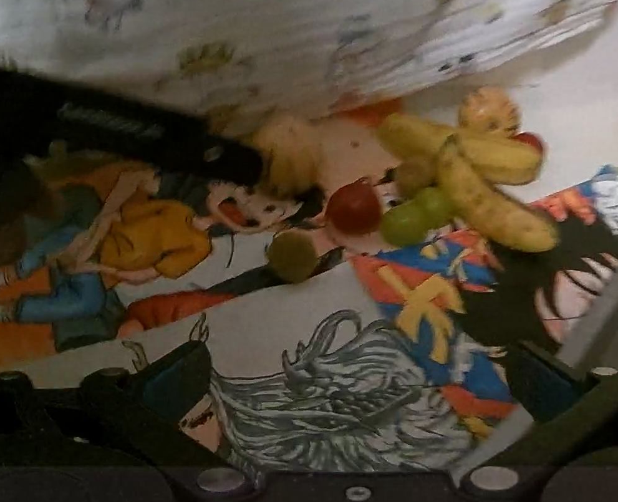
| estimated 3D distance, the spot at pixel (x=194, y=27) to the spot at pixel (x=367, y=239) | 16.7 centimetres. |
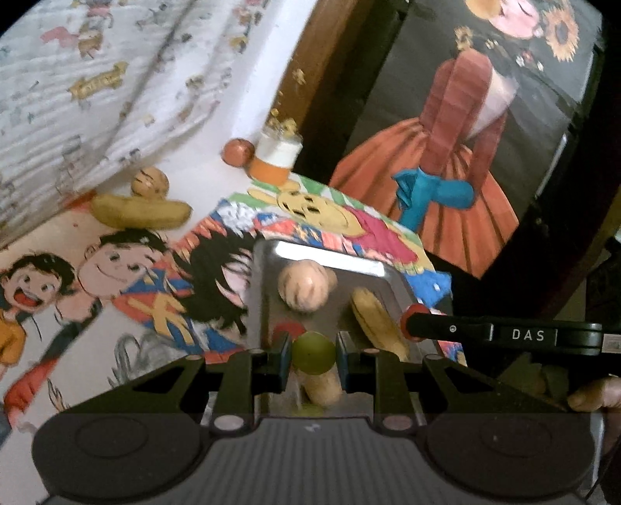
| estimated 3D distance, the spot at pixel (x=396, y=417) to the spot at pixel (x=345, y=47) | 73.7 centimetres. |
